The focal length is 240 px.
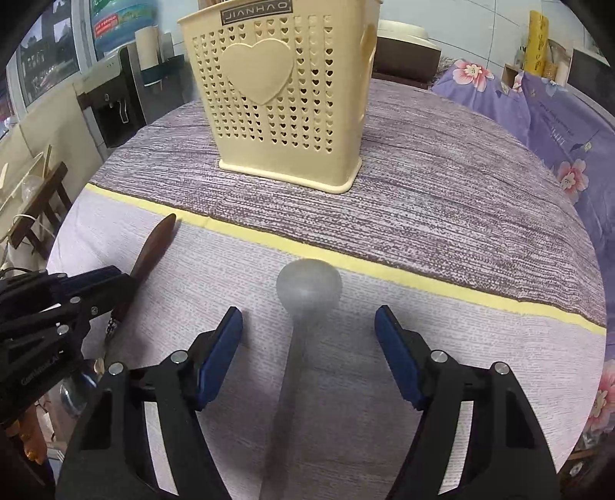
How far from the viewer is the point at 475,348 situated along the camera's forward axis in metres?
0.10

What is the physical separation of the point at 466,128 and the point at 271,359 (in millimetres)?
416

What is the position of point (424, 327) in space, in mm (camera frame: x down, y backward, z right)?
(44, -117, 66)

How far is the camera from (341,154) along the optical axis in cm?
15.9

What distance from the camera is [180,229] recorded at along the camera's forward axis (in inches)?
6.58

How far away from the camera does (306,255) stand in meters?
0.15

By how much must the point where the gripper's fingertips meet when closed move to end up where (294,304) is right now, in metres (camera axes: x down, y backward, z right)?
(-0.006, 0.002, -0.009)

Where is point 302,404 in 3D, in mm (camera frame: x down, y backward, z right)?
(75, -96, -3)

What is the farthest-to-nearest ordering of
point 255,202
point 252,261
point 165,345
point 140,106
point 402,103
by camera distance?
point 140,106 > point 402,103 > point 255,202 > point 252,261 > point 165,345

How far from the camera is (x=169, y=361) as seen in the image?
0.07 m

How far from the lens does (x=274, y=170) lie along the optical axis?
0.638ft

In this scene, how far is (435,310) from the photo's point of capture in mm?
122

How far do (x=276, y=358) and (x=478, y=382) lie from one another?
0.09 m

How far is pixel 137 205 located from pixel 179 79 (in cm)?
92.1

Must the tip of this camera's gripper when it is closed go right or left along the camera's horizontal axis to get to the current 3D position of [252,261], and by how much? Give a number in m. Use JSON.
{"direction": "left", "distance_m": 0.037}

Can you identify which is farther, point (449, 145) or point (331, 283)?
point (449, 145)

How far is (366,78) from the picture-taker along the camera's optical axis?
135mm

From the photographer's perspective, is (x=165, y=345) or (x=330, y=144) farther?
(x=330, y=144)

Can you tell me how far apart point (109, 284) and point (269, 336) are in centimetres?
10.2

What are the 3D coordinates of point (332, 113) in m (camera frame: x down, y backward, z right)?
(-0.088, -0.135, 0.016)

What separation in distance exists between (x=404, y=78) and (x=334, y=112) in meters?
0.64

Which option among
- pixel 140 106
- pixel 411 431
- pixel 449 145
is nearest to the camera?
pixel 411 431

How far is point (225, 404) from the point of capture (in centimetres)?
9.5

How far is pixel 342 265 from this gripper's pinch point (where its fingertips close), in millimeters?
36

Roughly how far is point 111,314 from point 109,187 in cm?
20.8

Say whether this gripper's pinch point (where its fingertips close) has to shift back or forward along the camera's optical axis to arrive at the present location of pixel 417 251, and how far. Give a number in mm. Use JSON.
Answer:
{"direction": "forward", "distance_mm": 19}

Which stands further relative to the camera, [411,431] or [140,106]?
[140,106]
